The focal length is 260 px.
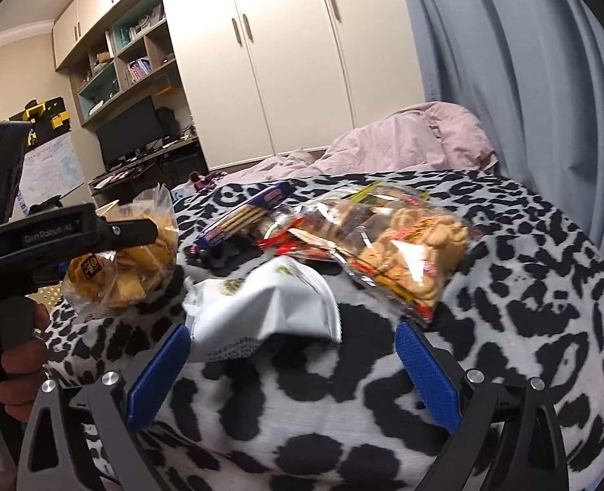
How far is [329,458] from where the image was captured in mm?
84

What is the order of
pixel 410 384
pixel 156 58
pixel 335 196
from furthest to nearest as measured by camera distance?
pixel 156 58
pixel 335 196
pixel 410 384

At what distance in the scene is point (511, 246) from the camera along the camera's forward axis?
16.5cm

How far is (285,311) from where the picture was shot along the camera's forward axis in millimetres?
129

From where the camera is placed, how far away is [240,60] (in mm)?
1054

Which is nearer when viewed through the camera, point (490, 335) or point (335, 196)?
point (490, 335)

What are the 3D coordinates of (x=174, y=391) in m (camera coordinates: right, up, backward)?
(-0.079, -0.091, -0.126)

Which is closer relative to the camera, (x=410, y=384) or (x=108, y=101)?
(x=410, y=384)

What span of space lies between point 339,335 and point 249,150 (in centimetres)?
138.6

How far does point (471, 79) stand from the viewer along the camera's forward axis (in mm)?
578

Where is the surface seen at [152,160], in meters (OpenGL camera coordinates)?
(-1.077, 0.623, -1.555)

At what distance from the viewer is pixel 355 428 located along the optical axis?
9.6cm

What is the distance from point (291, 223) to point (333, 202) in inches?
1.67

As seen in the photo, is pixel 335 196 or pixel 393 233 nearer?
pixel 393 233

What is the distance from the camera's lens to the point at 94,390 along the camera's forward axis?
0.049 meters

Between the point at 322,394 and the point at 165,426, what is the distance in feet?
0.309

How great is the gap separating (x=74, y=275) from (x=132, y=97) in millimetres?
2428

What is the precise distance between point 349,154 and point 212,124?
0.908m

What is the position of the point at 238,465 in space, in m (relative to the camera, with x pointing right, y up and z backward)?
(-0.029, -0.106, -0.086)

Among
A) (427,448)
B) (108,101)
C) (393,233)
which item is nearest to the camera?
(427,448)

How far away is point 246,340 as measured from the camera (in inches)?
5.03

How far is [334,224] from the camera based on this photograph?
205 mm

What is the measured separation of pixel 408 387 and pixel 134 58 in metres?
2.458
